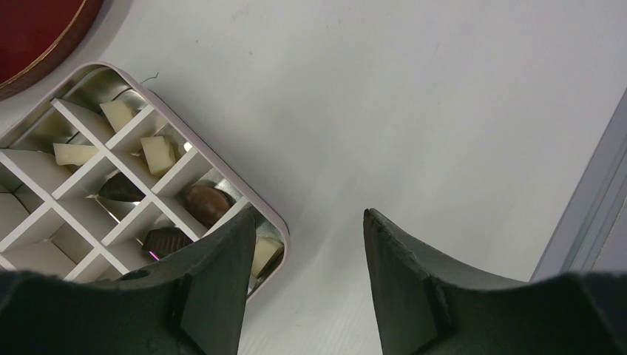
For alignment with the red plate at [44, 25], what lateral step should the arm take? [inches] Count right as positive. -8.1
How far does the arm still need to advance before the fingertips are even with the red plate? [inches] 6.6
